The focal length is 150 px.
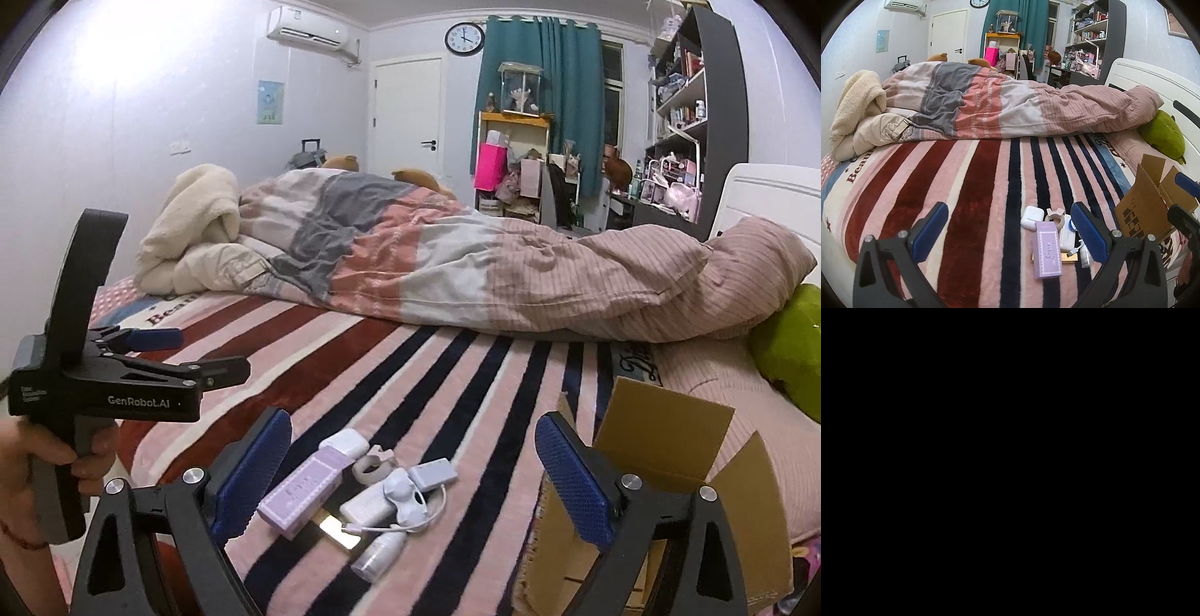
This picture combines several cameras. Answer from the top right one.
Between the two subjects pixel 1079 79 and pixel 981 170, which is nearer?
pixel 981 170

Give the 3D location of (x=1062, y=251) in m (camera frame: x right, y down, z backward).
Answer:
(0.100, 0.172, -0.223)

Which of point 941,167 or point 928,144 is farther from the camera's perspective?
point 928,144

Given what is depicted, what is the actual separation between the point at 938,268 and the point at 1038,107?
55.1 cm

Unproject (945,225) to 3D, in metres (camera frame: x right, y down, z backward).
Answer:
(-0.122, 0.124, -0.239)

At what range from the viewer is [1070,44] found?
1771mm

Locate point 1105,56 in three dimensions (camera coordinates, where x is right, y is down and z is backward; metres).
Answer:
(0.973, -1.065, -0.954)

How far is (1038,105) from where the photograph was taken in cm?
50.7

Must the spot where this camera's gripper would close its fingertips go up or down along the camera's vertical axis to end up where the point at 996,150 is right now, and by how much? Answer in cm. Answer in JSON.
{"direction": "up", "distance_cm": 6.5}

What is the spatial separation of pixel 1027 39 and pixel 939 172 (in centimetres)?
280.0

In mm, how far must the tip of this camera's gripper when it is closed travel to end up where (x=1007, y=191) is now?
205

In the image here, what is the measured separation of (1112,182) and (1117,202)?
0.09 metres

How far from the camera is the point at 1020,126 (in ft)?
1.62

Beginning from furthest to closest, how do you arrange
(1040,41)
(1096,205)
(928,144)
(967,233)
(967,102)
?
(1040,41) → (967,102) → (928,144) → (1096,205) → (967,233)

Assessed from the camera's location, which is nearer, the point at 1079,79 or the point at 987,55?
the point at 1079,79

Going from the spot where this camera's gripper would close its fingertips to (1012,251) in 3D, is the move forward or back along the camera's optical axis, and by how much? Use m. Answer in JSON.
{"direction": "forward", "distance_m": 0.091}

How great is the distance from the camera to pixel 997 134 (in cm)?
49.3

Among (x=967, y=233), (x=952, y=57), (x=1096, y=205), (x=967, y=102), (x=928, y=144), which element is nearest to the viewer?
(x=967, y=233)

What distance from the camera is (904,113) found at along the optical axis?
434 mm

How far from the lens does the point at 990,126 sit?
0.48 meters

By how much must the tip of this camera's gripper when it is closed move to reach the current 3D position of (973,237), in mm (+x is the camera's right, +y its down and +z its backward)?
(-66, 104, -102)

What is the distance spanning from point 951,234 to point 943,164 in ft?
0.67

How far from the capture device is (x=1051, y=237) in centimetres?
21.1

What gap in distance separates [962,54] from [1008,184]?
10.069 ft

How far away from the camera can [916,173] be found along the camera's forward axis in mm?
327

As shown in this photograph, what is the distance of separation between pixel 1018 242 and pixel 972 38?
3208 millimetres

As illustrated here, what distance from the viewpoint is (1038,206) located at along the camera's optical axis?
0.31m
